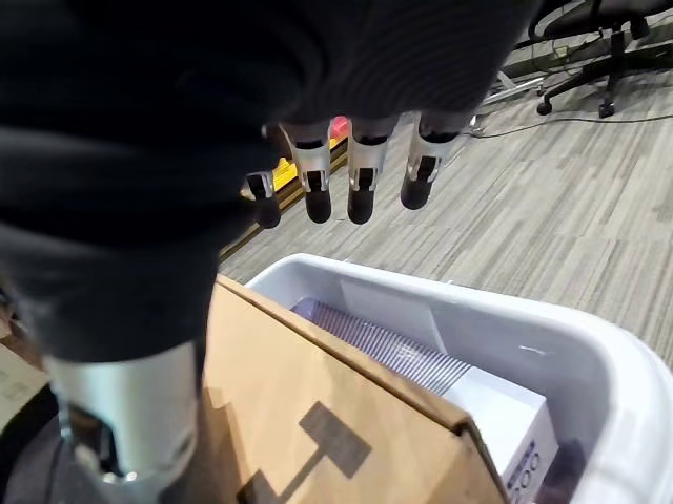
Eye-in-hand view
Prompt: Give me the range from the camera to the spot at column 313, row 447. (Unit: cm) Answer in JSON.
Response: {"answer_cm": 13.4}

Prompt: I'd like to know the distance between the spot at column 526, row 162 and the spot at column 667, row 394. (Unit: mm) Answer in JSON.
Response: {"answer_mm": 1290}

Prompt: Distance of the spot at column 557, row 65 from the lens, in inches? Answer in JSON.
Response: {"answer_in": 67.2}

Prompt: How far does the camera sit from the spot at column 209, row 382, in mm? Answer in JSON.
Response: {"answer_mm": 189}

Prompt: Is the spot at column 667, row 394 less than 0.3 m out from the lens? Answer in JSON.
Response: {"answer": true}

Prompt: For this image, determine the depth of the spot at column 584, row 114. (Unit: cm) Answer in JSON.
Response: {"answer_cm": 132.6}

